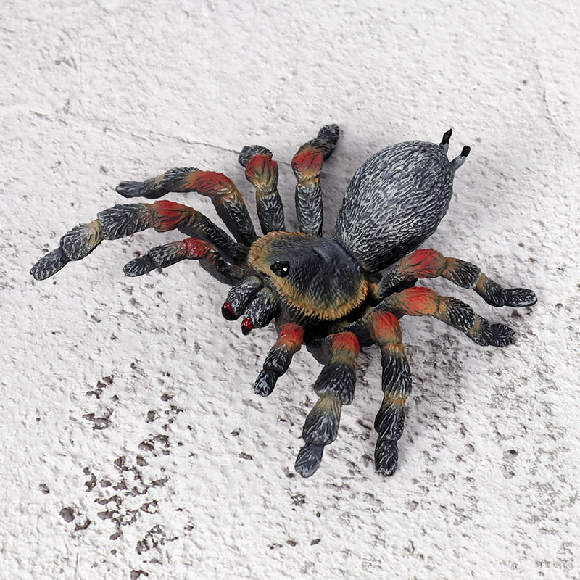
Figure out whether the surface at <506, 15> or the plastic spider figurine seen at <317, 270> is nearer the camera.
The plastic spider figurine seen at <317, 270>.
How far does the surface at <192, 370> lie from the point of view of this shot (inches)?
About 9.7in.
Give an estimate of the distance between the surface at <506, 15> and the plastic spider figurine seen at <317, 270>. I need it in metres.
About 0.108m.
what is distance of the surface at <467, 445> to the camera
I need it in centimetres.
About 24.1cm.
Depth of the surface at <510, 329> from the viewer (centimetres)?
About 25.1cm.
